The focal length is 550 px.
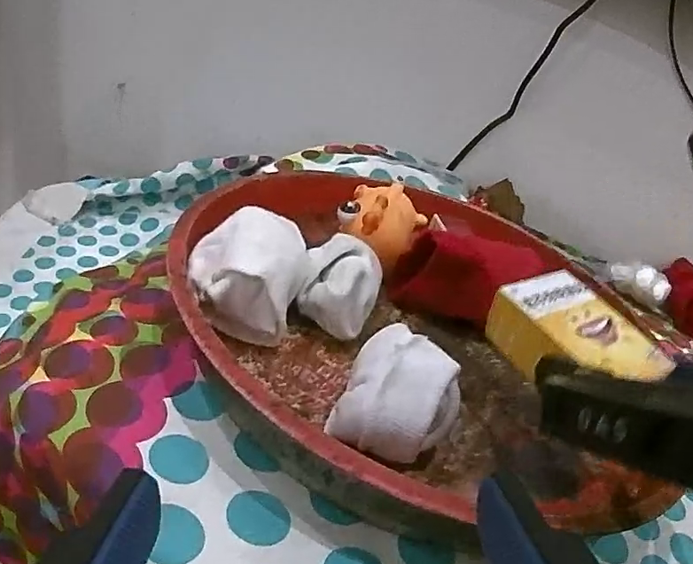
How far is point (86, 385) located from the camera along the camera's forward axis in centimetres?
22.3

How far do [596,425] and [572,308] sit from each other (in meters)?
0.12

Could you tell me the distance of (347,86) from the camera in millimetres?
599

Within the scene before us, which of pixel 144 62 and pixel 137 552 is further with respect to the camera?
pixel 144 62

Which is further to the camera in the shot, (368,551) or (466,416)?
(466,416)

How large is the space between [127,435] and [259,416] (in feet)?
0.19

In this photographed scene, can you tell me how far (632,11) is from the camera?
0.46 m

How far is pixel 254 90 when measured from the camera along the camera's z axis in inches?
24.98

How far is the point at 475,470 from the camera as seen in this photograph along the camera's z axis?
0.806ft

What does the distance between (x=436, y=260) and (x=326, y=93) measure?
357 millimetres

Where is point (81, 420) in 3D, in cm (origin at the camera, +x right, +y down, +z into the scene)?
(-11.2, 5.7, 20.5)

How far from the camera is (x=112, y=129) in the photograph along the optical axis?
719 millimetres

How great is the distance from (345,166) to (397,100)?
15.3 cm

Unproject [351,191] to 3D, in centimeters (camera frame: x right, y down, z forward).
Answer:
(0.4, -7.2, 43.2)

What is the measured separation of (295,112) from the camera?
63.2 cm

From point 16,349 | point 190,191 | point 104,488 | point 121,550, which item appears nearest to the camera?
point 121,550

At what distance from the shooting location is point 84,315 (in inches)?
10.64

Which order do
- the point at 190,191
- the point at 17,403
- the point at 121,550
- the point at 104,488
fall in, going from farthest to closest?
the point at 190,191 > the point at 17,403 > the point at 104,488 > the point at 121,550

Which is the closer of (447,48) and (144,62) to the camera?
(447,48)

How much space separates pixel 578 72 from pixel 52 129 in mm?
747

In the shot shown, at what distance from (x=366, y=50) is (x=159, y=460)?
0.51m

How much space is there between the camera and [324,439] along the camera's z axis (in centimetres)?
18.3

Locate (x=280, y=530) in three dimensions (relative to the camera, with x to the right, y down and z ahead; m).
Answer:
(-0.024, 0.094, 0.190)
